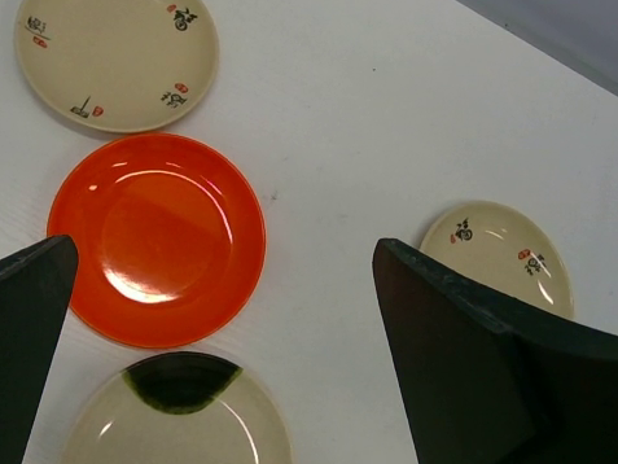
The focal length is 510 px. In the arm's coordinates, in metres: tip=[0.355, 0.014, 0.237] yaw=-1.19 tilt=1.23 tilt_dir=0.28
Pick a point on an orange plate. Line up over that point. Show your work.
Orange plate: pixel (161, 215)
Going straight down, the gripper lands at: (147, 312)
Offset right in the image ≈ 0.006 m
Offset up in the image ≈ 0.070 m
Image right, in the arm's axes = (cos(yaw), sin(yaw)) = (cos(-1.19), sin(-1.19)) = (0.372, -0.928)
Image up, in the arm's axes = (-sin(yaw), cos(yaw)) = (0.928, 0.372)
Move = offset right × image right + offset up × image up = 0.006 × (0.372, -0.928) + 0.070 × (0.928, 0.372) = (0.067, 0.020) m
Goal = tip + move = (0.355, 0.014) + (0.067, 0.020) = (0.422, 0.034) m
Length of the move = √(0.067² + 0.020²) = 0.070 m
Already lined up (within 0.02 m)? 0.070 ≥ 0.02, so no
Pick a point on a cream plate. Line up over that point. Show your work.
Cream plate: pixel (486, 241)
Going straight down, the gripper lands at: (147, 312)
Offset right in the image ≈ 0.286 m
Offset up in the image ≈ 0.068 m
Image right, in the arm's axes = (cos(yaw), sin(yaw)) = (cos(-1.19), sin(-1.19)) = (0.372, -0.928)
Image up, in the arm's axes = (-sin(yaw), cos(yaw)) = (0.928, 0.372)
Move = offset right × image right + offset up × image up = 0.286 × (0.372, -0.928) + 0.068 × (0.928, 0.372) = (0.169, -0.240) m
Goal = tip + move = (0.355, 0.014) + (0.169, -0.240) = (0.524, -0.226) m
Length of the move = √(0.169² + (-0.240)²) = 0.294 m
Already lined up (within 0.02 m)? 0.294 ≥ 0.02, so no
